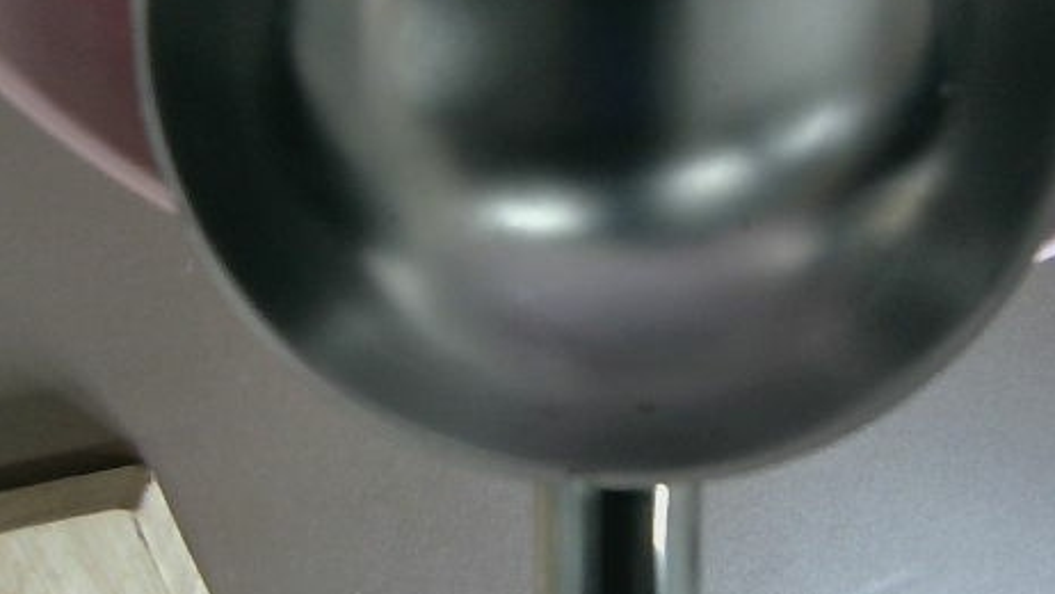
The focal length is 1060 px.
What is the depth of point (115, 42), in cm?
12.7
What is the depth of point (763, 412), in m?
0.110
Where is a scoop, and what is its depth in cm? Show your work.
Location: (624, 117)
Opposite edges: (188, 207), (1049, 207)
Size in the image = 1049 - 188 = 861 px
Physical size: about 9.5 cm
Depth = focal length * physical size / size in the image = 1060 * 9.5 / 861 = 11.7 cm
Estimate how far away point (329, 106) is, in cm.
11.8
